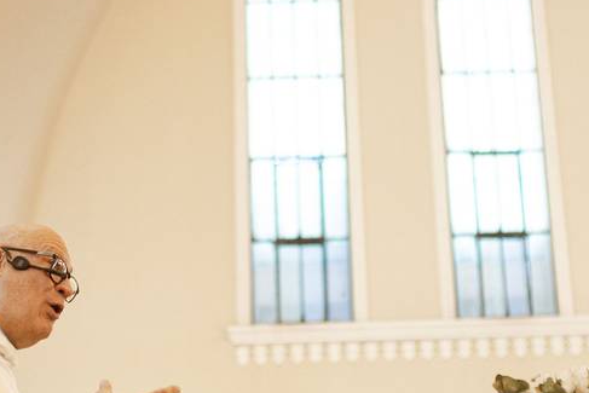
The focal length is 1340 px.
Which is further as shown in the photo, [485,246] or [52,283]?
[485,246]

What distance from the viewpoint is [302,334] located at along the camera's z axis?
9.15 metres

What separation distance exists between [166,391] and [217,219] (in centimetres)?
647

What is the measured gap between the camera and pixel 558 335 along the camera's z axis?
9.15 m

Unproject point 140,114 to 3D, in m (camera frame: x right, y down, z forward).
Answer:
(-1.11, -0.59, 9.67)

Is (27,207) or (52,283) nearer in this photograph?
(52,283)

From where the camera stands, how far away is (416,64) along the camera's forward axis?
978 centimetres

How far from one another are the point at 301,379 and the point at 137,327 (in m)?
1.17

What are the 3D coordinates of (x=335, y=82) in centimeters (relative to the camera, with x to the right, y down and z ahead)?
(30, -84, 988)

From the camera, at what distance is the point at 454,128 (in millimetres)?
9804

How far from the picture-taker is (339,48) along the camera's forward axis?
994cm

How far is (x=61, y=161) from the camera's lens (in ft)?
31.2

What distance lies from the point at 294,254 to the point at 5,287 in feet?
19.5

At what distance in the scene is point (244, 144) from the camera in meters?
9.68

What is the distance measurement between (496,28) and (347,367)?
281 cm

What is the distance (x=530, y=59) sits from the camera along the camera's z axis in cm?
992

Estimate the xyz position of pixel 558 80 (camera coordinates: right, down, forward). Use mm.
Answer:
(1933, -850, 9783)

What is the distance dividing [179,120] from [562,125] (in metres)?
2.78

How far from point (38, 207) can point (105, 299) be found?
32.5 inches

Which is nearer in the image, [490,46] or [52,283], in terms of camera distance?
[52,283]

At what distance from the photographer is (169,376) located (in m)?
9.10
